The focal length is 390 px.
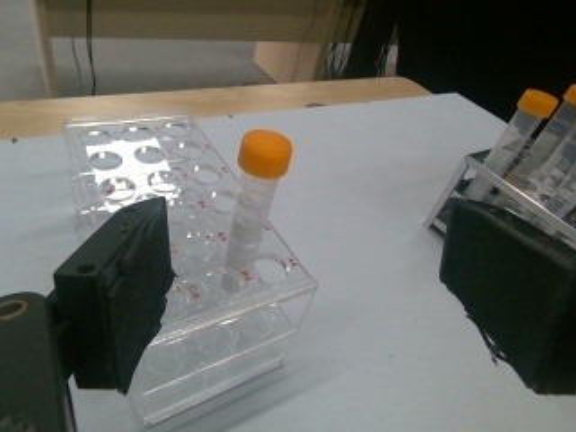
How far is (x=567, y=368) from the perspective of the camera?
7.0cm

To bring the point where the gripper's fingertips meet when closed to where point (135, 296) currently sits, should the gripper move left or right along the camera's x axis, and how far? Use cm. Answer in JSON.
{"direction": "left", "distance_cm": 3.2}

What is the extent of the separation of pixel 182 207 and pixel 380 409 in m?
0.15

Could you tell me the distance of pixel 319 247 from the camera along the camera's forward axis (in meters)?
0.30

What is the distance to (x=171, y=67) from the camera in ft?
6.71

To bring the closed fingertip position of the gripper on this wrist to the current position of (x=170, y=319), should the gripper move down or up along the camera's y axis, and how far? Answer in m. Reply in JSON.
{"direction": "down", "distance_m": 0.032}

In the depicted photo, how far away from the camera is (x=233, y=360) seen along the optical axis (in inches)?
8.07

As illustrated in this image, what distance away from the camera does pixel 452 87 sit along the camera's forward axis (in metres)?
1.32

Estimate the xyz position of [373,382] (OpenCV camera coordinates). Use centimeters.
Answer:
(4.9, 9.5, 22.5)

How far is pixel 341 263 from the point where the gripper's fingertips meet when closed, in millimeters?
181

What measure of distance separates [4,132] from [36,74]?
5.753 feet

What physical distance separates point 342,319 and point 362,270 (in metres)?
0.05

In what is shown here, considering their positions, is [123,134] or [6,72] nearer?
[123,134]

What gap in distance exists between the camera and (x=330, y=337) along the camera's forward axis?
0.24 metres

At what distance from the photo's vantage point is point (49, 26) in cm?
125.0

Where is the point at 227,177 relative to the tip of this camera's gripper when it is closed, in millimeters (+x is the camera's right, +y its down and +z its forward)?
(-37, -29, 106)

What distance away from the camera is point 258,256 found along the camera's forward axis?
18.0 cm

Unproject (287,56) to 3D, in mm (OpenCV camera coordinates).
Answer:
(-6, -787, 1930)

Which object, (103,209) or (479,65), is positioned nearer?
(103,209)

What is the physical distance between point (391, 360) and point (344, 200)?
15.0cm

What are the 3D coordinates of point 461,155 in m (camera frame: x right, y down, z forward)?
(0.202, -0.070, 0.465)

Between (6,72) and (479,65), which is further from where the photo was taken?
(6,72)

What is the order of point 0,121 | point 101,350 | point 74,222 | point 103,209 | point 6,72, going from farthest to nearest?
point 6,72 > point 0,121 > point 74,222 > point 103,209 > point 101,350

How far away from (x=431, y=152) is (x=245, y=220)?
340 mm

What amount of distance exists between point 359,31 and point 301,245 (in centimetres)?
141.4

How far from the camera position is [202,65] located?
2.16 meters

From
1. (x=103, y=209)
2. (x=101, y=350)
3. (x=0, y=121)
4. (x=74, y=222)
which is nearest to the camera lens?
(x=101, y=350)
